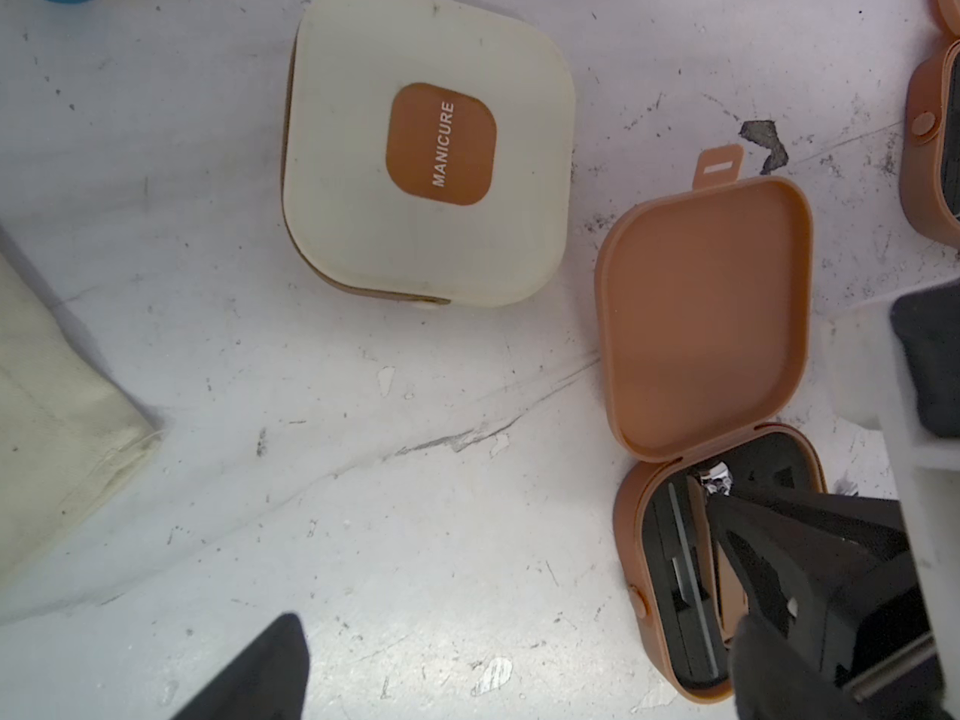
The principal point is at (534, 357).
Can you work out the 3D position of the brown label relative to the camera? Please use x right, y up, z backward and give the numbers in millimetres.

(-33, 80, -192)

